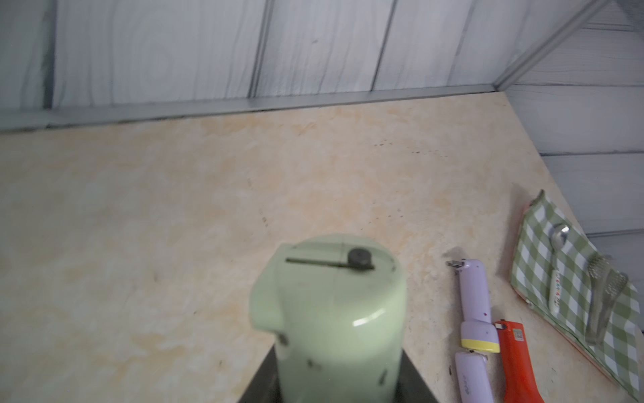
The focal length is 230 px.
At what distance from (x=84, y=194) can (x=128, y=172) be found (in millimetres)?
43

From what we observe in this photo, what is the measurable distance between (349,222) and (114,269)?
0.27 meters

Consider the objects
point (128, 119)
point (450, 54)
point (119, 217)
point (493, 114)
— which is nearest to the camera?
point (119, 217)

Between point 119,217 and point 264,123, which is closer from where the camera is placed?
point 119,217

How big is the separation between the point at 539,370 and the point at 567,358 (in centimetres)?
7.7

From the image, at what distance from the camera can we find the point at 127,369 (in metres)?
0.20

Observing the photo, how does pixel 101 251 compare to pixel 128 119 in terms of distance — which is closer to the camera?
pixel 101 251

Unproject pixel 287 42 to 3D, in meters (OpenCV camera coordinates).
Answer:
(-0.053, -0.200, 0.281)

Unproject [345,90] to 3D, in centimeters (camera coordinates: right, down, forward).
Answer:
(2.8, -19.4, 37.9)

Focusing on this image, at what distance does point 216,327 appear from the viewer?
0.24m

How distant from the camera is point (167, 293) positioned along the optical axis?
23.2 cm

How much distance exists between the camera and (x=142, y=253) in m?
0.24

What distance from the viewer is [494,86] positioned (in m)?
0.58

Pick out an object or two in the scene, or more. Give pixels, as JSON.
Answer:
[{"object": "round black plug", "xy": [360, 260]}]

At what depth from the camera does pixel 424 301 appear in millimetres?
327

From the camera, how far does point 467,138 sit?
47.7 cm

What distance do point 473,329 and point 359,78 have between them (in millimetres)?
389

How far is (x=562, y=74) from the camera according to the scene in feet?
1.70
